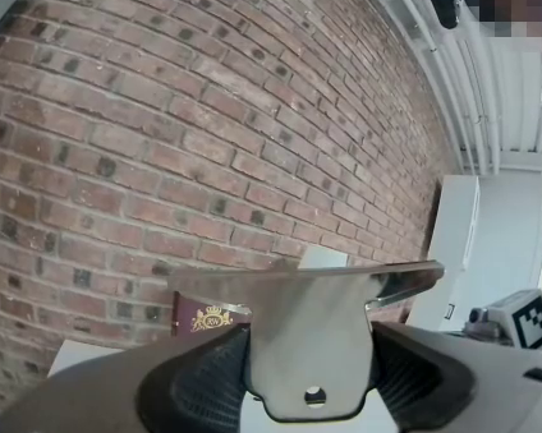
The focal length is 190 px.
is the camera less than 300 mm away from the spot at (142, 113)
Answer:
no
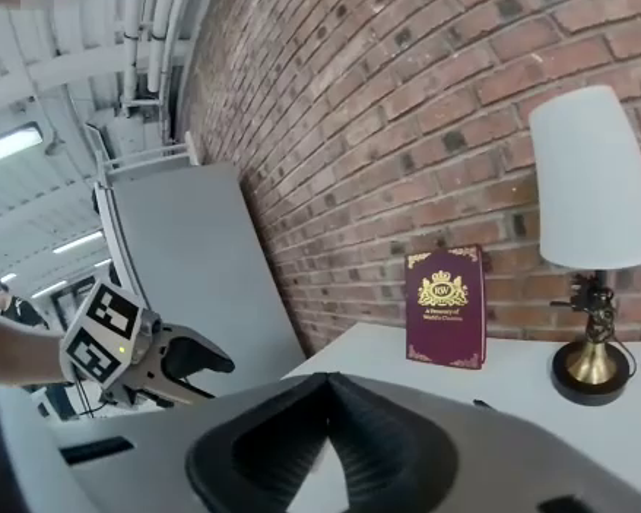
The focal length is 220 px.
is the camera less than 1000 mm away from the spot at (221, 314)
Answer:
yes
